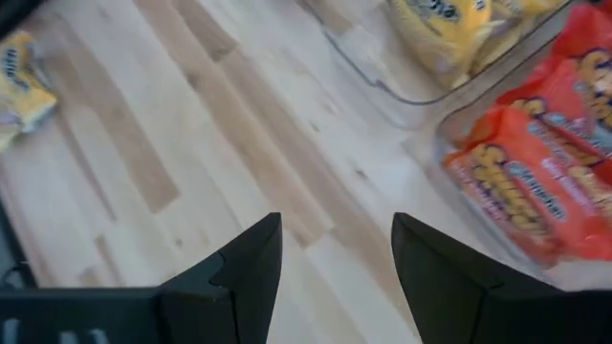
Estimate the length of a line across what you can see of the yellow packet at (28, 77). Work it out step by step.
Physical size ≈ 14.3 cm
Endpoints: (28, 34), (28, 130)
Apparent size = 130 - 34 = 96 px
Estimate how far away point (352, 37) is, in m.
0.376
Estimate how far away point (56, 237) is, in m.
0.407
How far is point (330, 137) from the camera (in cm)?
36.1
